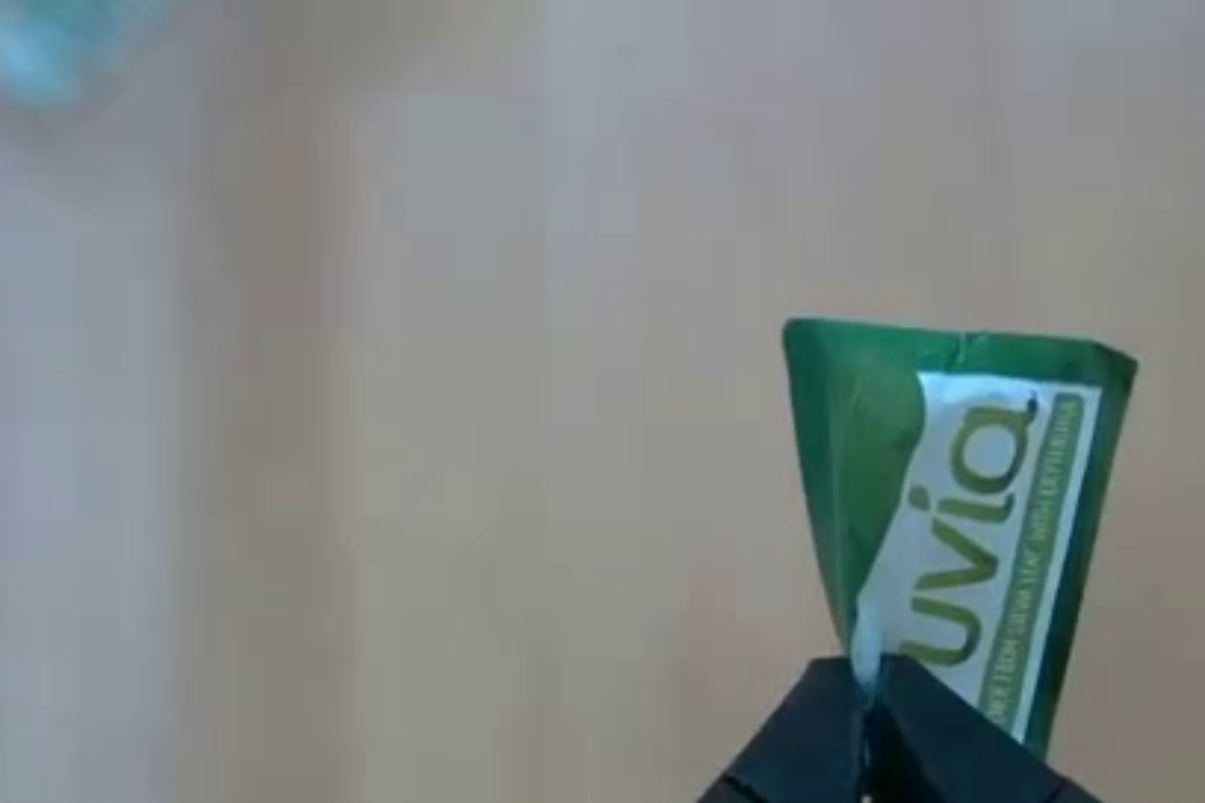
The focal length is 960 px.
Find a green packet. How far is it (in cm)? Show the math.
Pixel: (955, 423)
Opposite edges: (803, 487), (1088, 553)
Apparent size = √((1088 − 803)² + (553 − 487)²) = 293 px
Real size ≈ 3.2 cm
Depth = focal length × real size / apparent size = 960 × 3.2 / 293 = 10.5 cm
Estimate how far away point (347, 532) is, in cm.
19.4
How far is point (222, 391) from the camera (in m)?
0.207
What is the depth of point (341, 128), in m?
0.208
